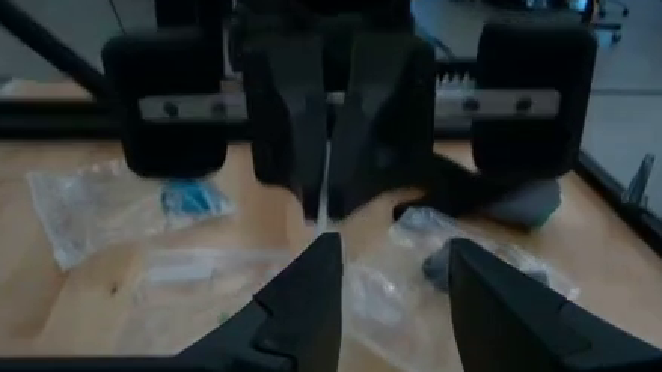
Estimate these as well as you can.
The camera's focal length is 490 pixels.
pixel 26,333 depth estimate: 0.333 meters
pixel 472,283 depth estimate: 0.085 meters
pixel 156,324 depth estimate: 0.344 meters
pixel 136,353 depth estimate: 0.325 meters
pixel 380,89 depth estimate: 0.165 meters
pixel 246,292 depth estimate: 0.375 meters
